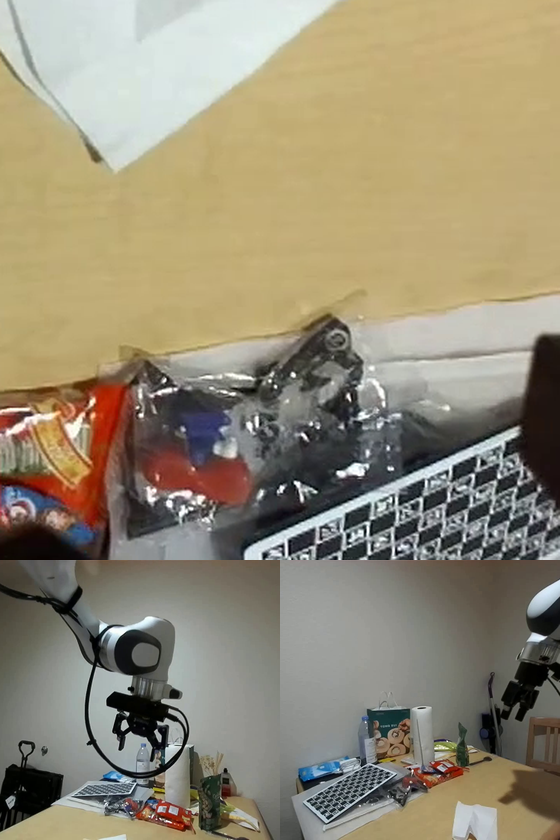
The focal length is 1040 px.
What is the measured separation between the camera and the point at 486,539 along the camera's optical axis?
790 mm

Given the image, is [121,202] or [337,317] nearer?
[121,202]

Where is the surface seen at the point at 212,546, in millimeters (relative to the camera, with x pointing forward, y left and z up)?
(718, 47, -182)

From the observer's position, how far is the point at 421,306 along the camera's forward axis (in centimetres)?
65.9

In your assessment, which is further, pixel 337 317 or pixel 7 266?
pixel 337 317

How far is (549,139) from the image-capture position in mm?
617

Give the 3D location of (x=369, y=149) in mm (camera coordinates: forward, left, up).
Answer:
(567, -45, 68)

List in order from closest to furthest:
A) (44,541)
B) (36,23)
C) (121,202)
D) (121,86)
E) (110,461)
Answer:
1. (44,541)
2. (36,23)
3. (121,86)
4. (121,202)
5. (110,461)

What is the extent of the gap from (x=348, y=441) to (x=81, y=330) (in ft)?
0.736

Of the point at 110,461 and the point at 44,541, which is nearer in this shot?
the point at 44,541

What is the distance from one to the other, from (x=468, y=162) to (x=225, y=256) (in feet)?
0.466

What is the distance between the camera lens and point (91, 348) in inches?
22.47

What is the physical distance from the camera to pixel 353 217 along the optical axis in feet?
1.941

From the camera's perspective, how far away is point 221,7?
47.9 centimetres

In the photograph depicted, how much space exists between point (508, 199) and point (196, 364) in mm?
199

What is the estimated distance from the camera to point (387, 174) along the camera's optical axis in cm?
58.1

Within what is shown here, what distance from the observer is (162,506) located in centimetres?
66.4

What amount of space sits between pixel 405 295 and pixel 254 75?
194 millimetres

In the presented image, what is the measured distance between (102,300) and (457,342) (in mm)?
248

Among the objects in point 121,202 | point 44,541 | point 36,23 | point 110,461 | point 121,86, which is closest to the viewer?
point 44,541

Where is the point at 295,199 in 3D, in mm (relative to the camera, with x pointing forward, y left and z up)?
(566, -7, 43)

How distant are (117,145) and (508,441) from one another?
0.365 meters

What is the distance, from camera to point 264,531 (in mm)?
687
